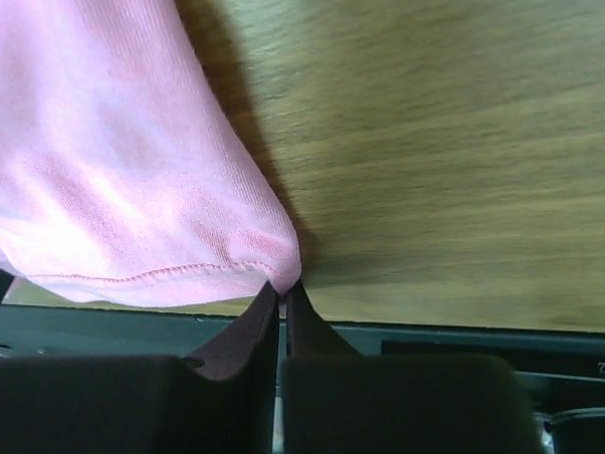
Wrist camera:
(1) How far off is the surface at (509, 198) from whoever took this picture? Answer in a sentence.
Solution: The surface at (509, 198) is at a depth of 9.2 centimetres.
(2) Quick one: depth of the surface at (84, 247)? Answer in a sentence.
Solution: From where the picture was taken, the surface at (84, 247) is about 13.6 centimetres away.
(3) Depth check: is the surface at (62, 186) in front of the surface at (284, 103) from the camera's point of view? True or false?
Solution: false
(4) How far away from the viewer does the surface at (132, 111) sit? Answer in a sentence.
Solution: The surface at (132, 111) lies at roughly 8.8 centimetres from the camera.
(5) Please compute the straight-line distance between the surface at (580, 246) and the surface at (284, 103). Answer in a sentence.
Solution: Taking depth into account, the surface at (580, 246) and the surface at (284, 103) are 8.2 centimetres apart.
